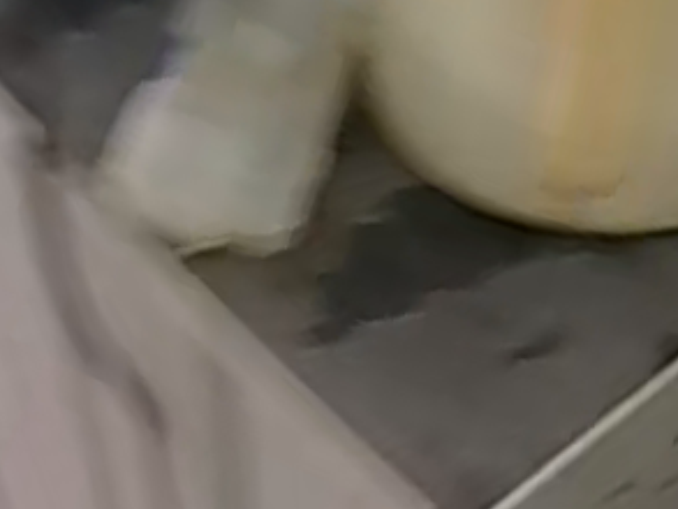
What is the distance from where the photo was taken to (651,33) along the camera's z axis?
470 mm

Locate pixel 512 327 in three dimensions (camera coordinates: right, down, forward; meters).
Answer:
(0.063, 0.027, 0.561)

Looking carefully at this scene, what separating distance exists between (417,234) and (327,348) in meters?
0.057

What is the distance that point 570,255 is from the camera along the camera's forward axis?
57.4cm

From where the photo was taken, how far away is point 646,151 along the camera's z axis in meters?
0.511

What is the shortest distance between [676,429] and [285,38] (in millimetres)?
217

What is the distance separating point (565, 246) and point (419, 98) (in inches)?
3.05

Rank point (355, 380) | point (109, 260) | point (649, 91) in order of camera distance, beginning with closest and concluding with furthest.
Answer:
1. point (649, 91)
2. point (355, 380)
3. point (109, 260)

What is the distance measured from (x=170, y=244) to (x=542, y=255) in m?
0.139

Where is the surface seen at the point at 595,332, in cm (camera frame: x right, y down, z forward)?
(9.2, 2.8, 55.6)

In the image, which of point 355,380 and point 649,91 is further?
point 355,380

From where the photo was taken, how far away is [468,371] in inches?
21.70

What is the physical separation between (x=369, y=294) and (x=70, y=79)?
0.139 m

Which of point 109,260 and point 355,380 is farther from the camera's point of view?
point 109,260

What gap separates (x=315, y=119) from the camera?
0.594 m

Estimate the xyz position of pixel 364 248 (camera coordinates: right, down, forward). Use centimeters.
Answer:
(0.9, -0.2, 57.1)

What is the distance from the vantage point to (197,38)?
1.992 feet

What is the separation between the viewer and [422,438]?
1.757 ft

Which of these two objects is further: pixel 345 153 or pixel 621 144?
pixel 345 153

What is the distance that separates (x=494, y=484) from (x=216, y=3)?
9.23 inches

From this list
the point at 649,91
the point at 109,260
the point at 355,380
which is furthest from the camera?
the point at 109,260

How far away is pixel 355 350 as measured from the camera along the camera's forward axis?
0.555 metres

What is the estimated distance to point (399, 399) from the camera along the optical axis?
0.546 meters
